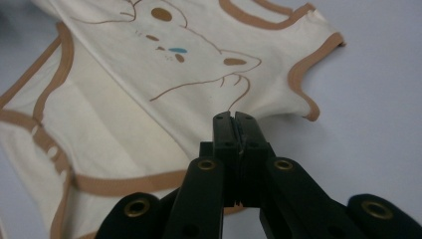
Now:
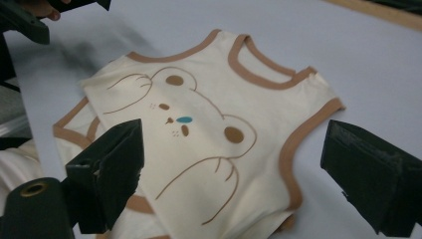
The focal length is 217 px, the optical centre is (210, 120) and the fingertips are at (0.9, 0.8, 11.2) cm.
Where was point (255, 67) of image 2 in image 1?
[249, 7]
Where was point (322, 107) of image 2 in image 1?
[323, 41]
